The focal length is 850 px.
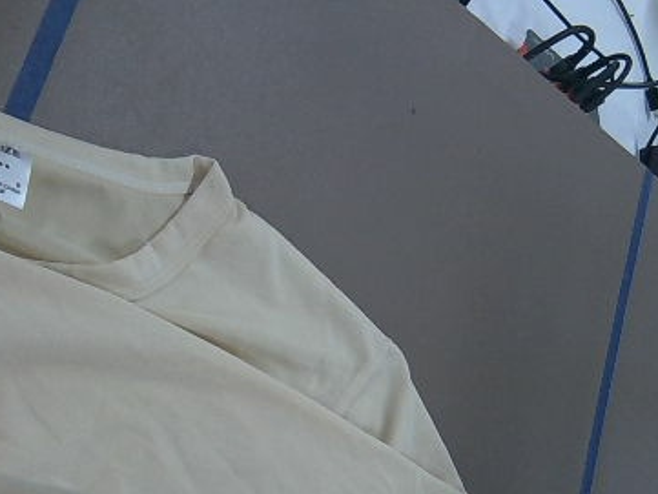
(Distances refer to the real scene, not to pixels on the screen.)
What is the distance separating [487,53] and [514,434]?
0.227 metres

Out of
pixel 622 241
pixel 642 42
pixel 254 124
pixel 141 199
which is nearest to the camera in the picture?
pixel 141 199

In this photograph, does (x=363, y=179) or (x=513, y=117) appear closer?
(x=363, y=179)

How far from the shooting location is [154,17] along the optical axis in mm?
377

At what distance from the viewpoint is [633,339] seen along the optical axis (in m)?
0.581

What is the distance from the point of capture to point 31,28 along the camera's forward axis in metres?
0.342

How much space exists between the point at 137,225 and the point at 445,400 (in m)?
0.200

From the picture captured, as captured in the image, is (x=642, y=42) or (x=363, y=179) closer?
(x=363, y=179)

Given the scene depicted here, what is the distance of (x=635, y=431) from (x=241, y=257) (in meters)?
0.331

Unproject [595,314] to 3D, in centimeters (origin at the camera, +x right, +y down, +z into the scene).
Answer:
(17.5, 4.4, 55.7)

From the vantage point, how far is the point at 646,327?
0.592 m

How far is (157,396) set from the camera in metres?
0.354

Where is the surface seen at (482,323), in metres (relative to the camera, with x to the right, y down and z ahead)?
(0.088, 0.044, 0.487)

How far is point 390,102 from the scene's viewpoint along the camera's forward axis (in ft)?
1.513

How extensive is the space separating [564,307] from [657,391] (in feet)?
0.387

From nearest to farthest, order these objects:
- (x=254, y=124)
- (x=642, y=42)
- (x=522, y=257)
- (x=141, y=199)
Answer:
(x=141, y=199) → (x=254, y=124) → (x=522, y=257) → (x=642, y=42)

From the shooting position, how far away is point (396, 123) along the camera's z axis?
46.2 centimetres

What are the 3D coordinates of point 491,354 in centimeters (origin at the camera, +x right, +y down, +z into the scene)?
(9.4, 6.2, 48.8)

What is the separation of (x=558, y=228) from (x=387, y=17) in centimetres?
17.6

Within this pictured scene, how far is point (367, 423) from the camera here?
1.387 ft

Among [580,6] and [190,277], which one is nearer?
[190,277]

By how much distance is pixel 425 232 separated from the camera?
467 mm

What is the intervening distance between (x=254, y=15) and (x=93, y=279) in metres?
0.152
